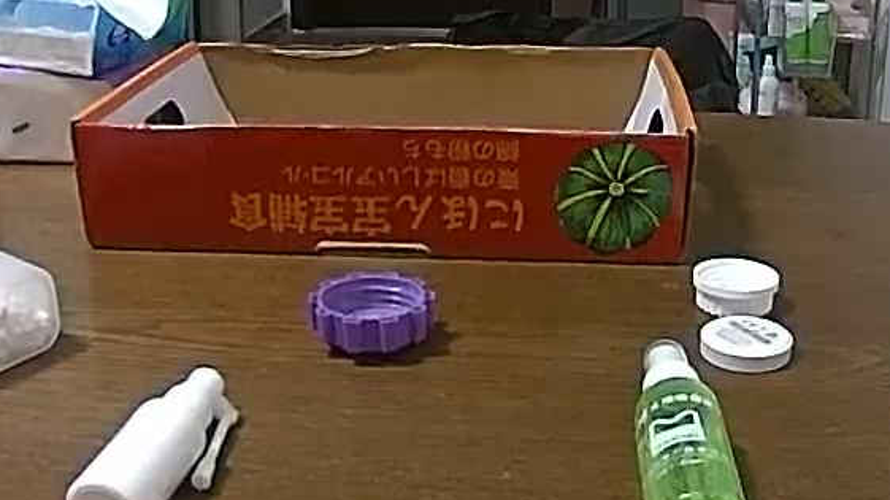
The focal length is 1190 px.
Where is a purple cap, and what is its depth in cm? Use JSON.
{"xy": [362, 313], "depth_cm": 51.1}
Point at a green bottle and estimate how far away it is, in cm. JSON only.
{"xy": [687, 470], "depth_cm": 36.8}
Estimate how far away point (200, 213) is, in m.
0.613
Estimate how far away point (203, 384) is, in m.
0.436
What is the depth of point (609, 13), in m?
3.512
